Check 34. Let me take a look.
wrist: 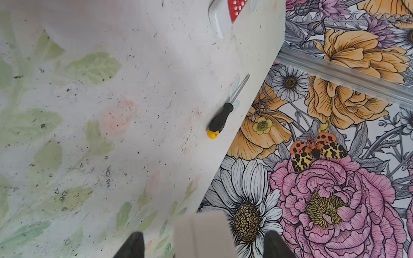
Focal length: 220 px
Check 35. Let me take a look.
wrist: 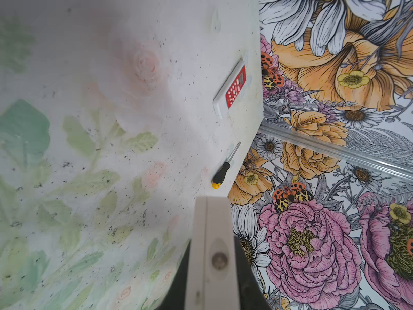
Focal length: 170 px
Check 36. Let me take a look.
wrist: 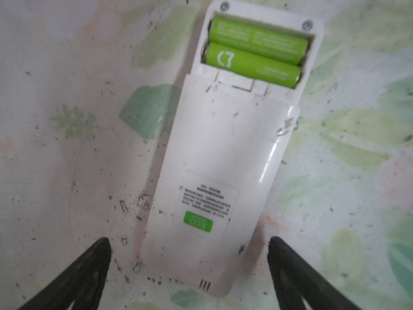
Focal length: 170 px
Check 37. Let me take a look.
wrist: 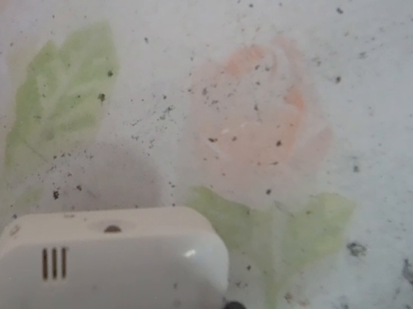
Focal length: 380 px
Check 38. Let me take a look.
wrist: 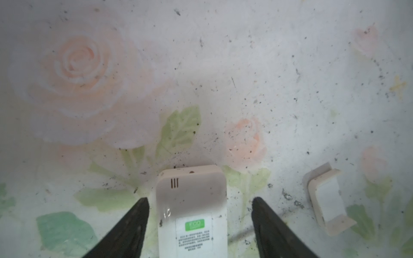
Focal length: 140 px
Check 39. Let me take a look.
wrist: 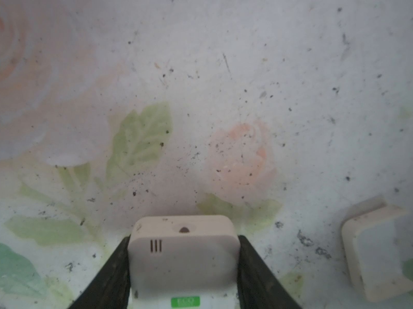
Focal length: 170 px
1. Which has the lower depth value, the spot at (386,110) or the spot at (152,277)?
The spot at (152,277).
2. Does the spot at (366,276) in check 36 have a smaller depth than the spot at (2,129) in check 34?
Yes.
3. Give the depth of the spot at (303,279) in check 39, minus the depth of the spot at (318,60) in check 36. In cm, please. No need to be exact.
4cm.
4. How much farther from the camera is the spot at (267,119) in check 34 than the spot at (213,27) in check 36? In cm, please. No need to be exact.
68cm.
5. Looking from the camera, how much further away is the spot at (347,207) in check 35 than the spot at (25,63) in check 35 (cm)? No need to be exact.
51cm.
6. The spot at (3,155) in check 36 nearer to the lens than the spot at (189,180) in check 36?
No.
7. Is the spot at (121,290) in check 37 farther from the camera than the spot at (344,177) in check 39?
No.
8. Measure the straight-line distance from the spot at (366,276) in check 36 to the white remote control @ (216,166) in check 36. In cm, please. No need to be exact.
10cm.
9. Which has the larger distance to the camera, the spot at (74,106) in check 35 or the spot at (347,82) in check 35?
The spot at (347,82) in check 35.
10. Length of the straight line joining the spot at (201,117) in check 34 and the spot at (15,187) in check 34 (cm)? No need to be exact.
29cm.
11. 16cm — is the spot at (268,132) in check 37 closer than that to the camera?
Yes.
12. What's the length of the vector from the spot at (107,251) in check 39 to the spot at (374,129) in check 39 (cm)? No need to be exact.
18cm.
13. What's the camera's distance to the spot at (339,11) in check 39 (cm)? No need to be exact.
10cm.
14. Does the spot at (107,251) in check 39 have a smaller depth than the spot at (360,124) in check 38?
Yes.
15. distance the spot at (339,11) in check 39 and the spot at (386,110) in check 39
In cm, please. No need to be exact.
6cm.
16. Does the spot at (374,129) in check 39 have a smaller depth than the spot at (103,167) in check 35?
Yes.
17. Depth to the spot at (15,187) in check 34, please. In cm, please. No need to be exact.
19cm.
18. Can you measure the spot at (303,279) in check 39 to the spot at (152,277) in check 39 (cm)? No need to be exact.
11cm.
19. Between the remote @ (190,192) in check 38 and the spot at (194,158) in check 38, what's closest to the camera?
The remote @ (190,192) in check 38.
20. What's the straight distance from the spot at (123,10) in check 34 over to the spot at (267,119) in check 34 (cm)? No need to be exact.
63cm.
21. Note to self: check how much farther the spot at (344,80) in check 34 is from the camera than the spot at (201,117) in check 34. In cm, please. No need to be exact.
27cm.
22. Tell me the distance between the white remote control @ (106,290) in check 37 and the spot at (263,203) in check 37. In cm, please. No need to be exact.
6cm.
